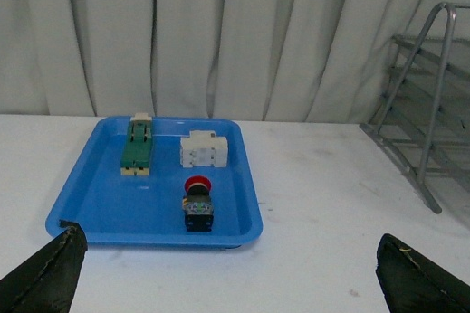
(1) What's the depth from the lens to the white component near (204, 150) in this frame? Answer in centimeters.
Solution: 56.9 centimeters
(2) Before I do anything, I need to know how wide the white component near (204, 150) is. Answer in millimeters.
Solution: 73 millimeters
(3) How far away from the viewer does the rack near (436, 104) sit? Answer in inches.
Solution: 20.0 inches
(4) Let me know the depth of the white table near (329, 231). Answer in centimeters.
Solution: 47.9 centimeters
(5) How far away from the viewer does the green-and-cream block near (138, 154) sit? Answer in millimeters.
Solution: 559 millimeters
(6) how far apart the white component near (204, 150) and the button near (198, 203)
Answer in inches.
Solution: 5.1 inches
